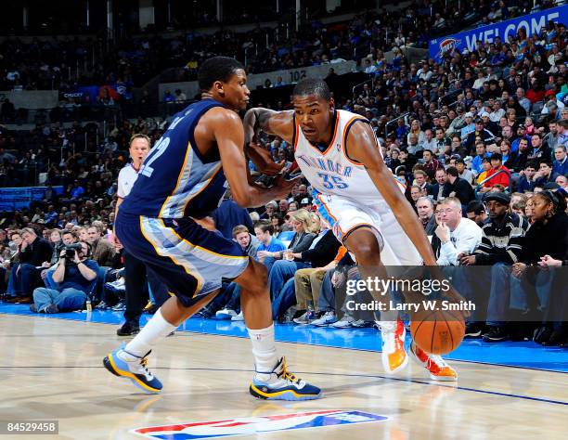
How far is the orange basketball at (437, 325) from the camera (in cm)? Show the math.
Opposite edges: (409, 328), (465, 329)
Actual size ≈ 27.8 cm
Apparent size = √((465 - 409)² + (329 - 328)²) = 56 px
Focal length ≈ 760 px
Distance from the camera = focal length · actual size / apparent size = 760 · 27.8 / 56 = 377.3 cm
